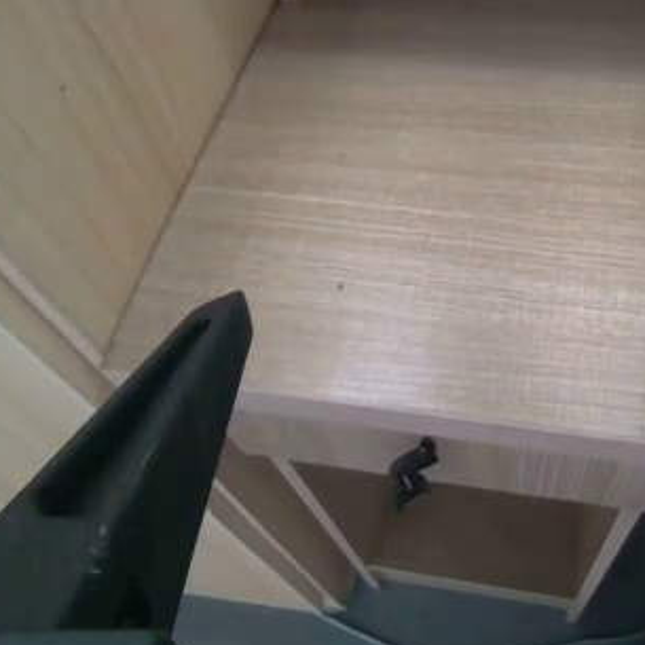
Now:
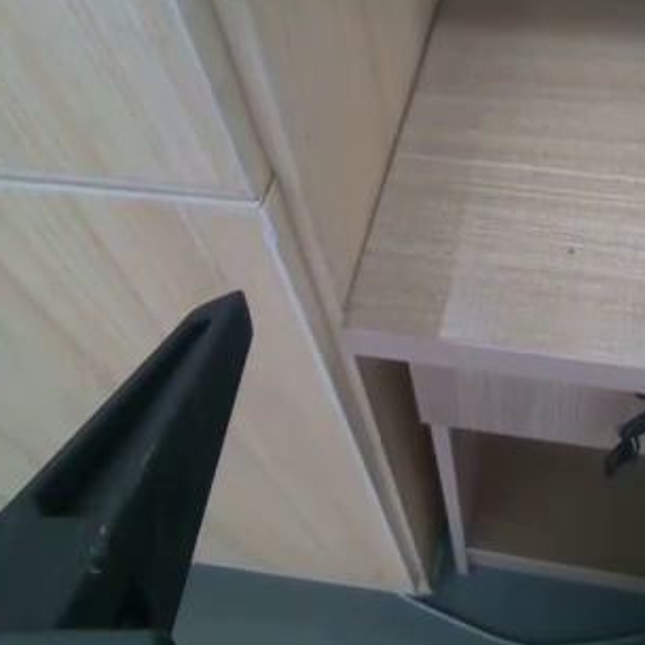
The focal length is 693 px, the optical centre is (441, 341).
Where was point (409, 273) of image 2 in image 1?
[175, 311]
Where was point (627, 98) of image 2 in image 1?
[429, 125]
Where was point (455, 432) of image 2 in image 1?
[293, 463]
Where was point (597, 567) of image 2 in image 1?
[499, 584]
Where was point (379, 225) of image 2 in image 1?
[156, 261]
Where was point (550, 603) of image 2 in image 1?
[463, 619]
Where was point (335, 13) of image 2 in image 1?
[37, 60]
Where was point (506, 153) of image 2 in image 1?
[296, 185]
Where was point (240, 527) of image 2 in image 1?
hidden
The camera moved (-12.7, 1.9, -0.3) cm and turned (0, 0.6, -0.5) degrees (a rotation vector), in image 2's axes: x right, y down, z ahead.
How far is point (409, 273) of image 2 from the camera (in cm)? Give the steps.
Match in image 1: (175, 311)
Lens distortion: small
With the camera's turn undone = (175, 311) rotated by (0, -0.6, 0.5) degrees = (167, 309)
Disparity in x = 167 − 409 = -242 px
Pixels from centre = 167 − 441 = -274 px
Depth = (focal length × move right − pixels from centre × move ahead) ÷ disparity = (693 × (-12.7) − (-274) × (-0.3)) ÷ (-242) = (-8801.1 − 82.2) ÷ (-242) = -8883.3 ÷ (-242) = 36.7 cm
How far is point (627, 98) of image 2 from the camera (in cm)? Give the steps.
Match in image 1: (429, 125)
Lens distortion: small
With the camera's turn undone = (429, 125) rotated by (0, -0.6, 0.5) degrees = (424, 125)
Disparity in x = 424 − 627 = -203 px
Pixels from centre = 424 − 441 = -17 px
Depth = (focal length × move right − pixels from centre × move ahead) ÷ disparity = (693 × (-12.7) − (-17) × (-0.3)) ÷ (-203) = (-8801.1 − 5.1) ÷ (-203) = -8806.2 ÷ (-203) = 43.4 cm
